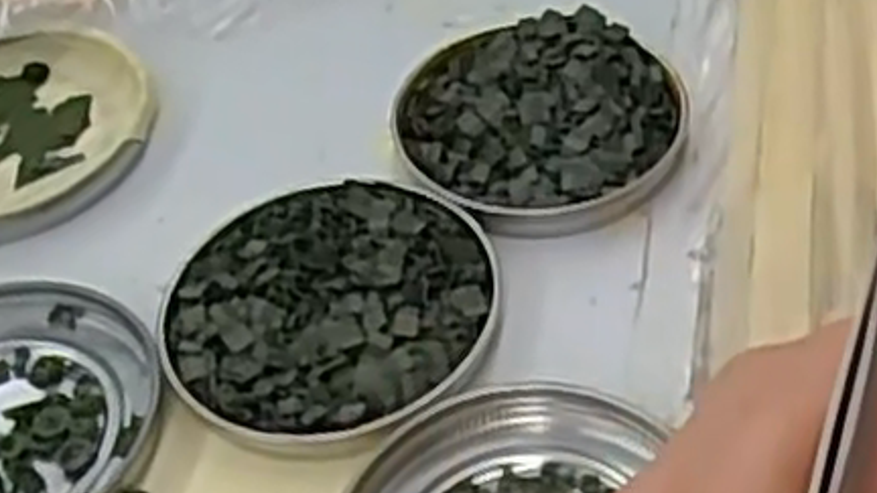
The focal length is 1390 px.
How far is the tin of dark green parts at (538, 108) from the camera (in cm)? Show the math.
Edge pixels: (389, 121), (688, 121)
Actual span ≈ 8.2 cm
Apparent span = 688 − 389 = 299 px
Depth = focal length × actual span ÷ apparent span = 1390 × 8.2 ÷ 299 = 38.1 cm
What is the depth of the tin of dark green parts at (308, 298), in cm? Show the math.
Edge pixels: (160, 315), (500, 315)
Actual span ≈ 8.1 cm
Apparent span = 500 − 160 = 340 px
Depth = focal length × actual span ÷ apparent span = 1390 × 8.1 ÷ 340 = 33.1 cm
